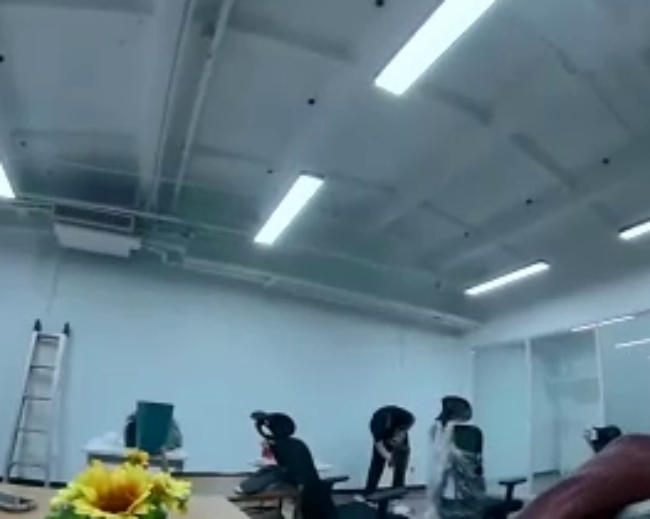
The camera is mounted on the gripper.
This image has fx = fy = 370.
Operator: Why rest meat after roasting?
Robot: Resting lets the juices settle so the meat stays moist when it is cut.
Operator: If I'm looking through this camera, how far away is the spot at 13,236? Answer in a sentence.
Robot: The distance from the camera to the spot at 13,236 is 12.3 feet.
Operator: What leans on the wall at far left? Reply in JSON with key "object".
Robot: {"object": "ladder"}
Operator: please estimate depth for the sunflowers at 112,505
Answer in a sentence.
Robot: The distance between the lens and the sunflowers at 112,505 is 1.0 feet.
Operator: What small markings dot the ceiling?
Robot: The ceiling has small dark spots scattered across it.
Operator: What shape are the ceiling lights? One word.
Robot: Rectangular
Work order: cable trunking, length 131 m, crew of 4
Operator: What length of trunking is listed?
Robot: 131 m of trunking
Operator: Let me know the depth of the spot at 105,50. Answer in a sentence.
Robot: The spot at 105,50 lies at roughly 8.2 feet from the camera.
